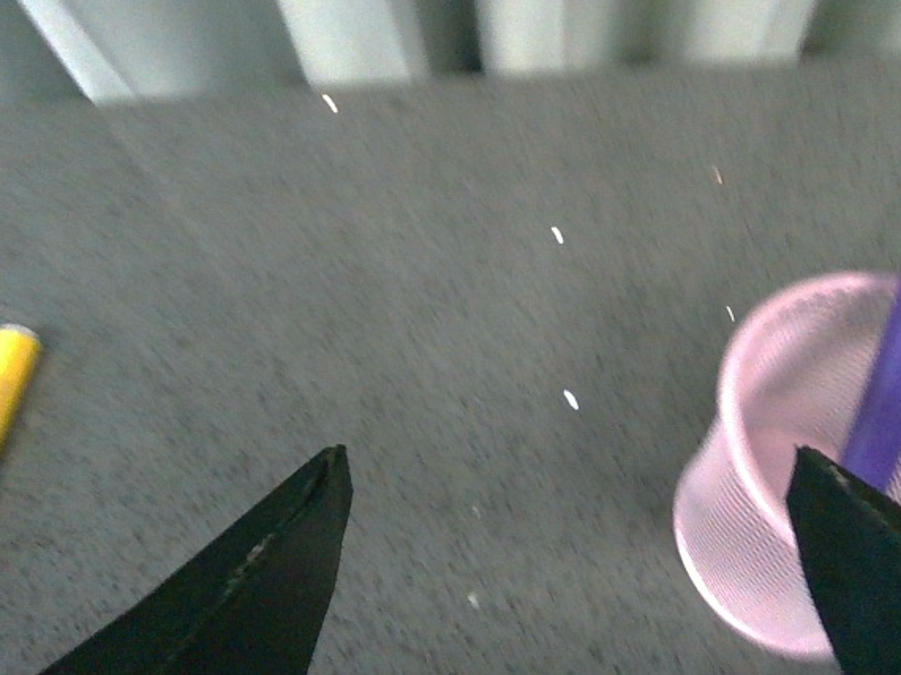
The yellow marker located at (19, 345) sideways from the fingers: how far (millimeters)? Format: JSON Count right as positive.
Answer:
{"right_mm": -230}
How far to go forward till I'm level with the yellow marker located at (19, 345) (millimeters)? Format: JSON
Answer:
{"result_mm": 168}
